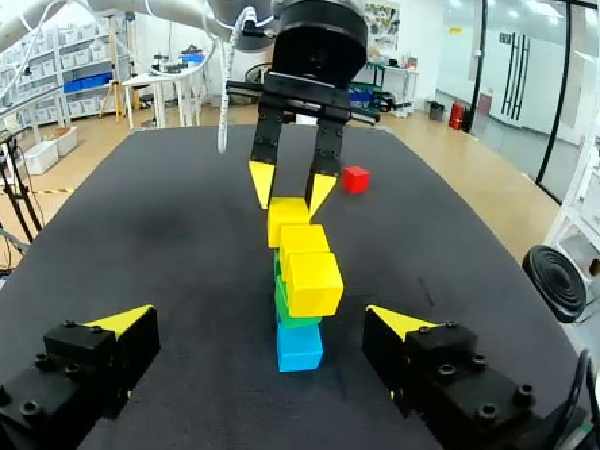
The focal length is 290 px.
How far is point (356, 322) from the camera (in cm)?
23.6
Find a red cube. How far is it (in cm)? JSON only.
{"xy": [357, 179], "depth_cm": 41.6}
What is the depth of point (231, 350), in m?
0.211
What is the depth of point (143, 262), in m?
0.291
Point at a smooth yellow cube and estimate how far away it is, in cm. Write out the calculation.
Location: (299, 239)
Edge pixels: (278, 253), (328, 248)
Size in the image = sqrt((328 - 278)^2 + (253 - 248)^2) = 50 px
True size: about 3.4 cm
Depth = focal length * true size / size in the image = 290 * 3.4 / 50 = 19.7 cm
